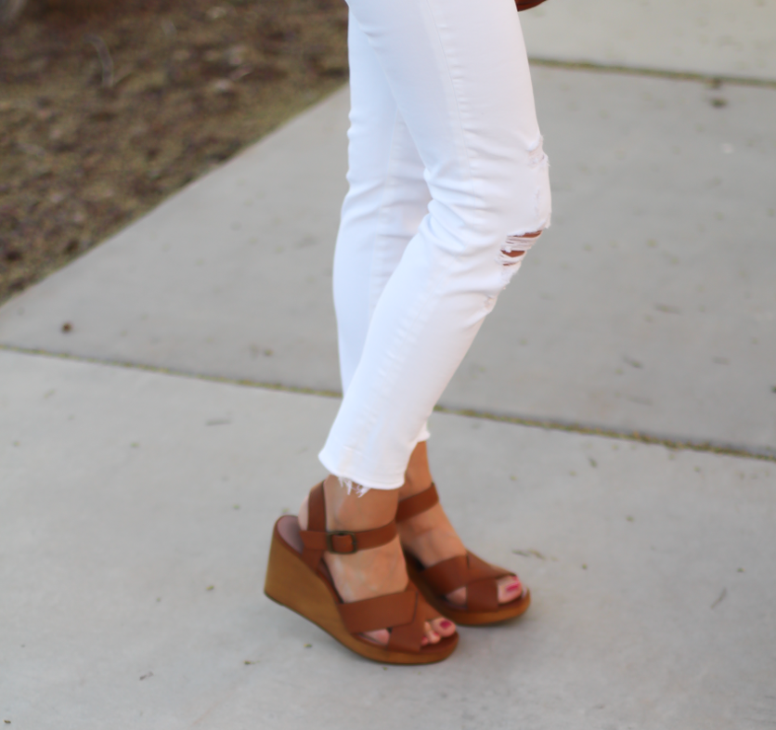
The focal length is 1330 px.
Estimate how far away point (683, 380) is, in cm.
206.7
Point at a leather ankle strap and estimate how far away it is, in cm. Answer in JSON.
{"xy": [336, 537], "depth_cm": 152.2}
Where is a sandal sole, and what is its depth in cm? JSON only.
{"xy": [325, 609], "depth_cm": 155.6}
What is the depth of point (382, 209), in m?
1.516
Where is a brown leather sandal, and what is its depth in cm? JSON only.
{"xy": [324, 600], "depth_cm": 155.6}
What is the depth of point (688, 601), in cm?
162.2
